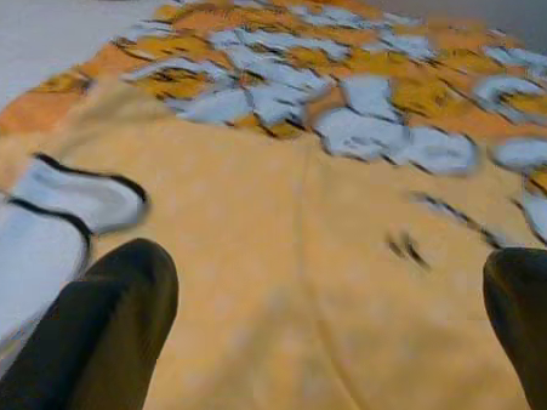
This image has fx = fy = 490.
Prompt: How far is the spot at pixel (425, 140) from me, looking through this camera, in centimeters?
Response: approximately 50.8 cm

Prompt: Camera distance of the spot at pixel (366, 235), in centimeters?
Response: approximately 28.2 cm

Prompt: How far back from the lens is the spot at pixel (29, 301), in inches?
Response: approximately 10.6 in

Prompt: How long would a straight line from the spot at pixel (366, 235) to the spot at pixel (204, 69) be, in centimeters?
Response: approximately 45.9 cm

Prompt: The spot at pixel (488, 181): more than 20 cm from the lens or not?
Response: yes

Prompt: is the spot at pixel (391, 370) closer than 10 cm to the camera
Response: no

